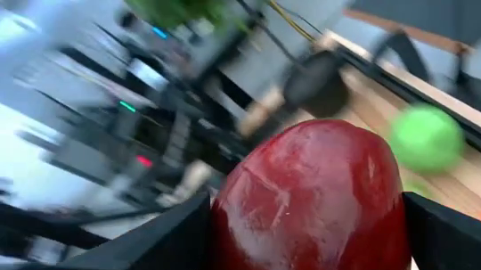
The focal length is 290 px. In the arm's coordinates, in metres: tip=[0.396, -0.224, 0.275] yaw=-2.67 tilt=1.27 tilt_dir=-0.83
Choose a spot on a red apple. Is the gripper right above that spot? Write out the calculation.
Red apple: pixel (308, 254)
Where the gripper would land: (309, 202)
Error right in the image: about 0.008 m
Error up in the image: about -0.030 m
Image right, in the arm's axes = (cos(yaw), sin(yaw)) = (cos(-2.67), sin(-2.67)) = (-0.891, -0.454)
Image up, in the arm's axes = (-sin(yaw), cos(yaw)) = (0.454, -0.891)
Move = error right * image right + error up * image up = 0.008 * (-0.891, -0.454) + (-0.030) * (0.454, -0.891) = (-0.021, 0.023) m
New position = tip + move = (0.396, -0.224) + (-0.021, 0.023) = (0.375, -0.201) m
Length of the move = sqrt((-0.021)^2 + 0.023^2) = 0.031 m
Lined up (within 0.02 m)? 0.031 >= 0.02, so no
